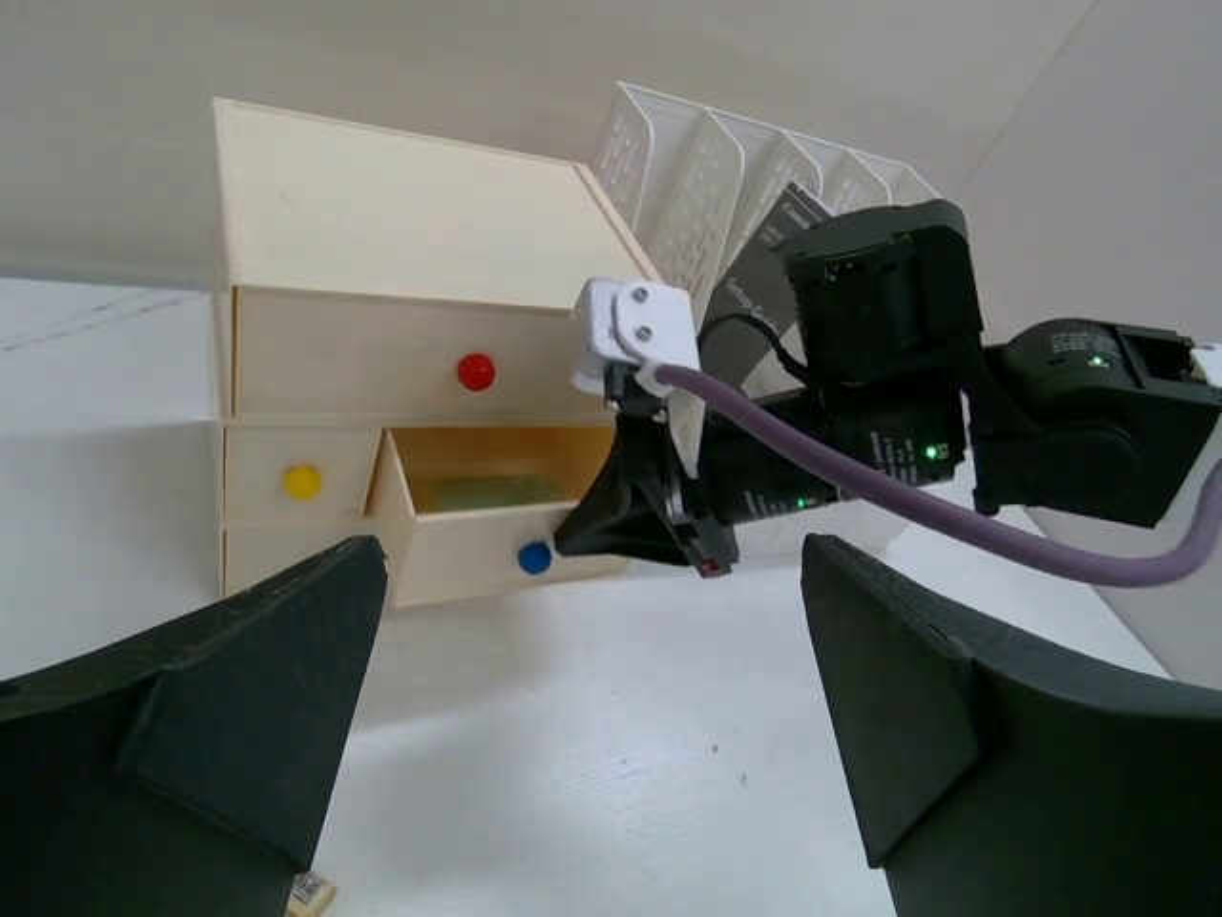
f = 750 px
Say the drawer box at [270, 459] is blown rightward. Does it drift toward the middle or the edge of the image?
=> The middle.
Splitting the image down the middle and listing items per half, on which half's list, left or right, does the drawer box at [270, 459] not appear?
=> Right.
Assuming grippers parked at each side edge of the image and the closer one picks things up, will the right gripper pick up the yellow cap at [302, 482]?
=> No.
